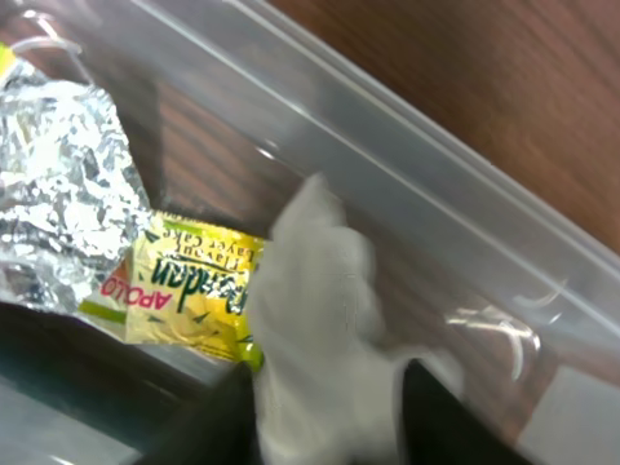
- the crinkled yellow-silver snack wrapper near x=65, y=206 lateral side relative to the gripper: left
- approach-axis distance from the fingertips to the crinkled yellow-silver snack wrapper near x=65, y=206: 7.8 cm
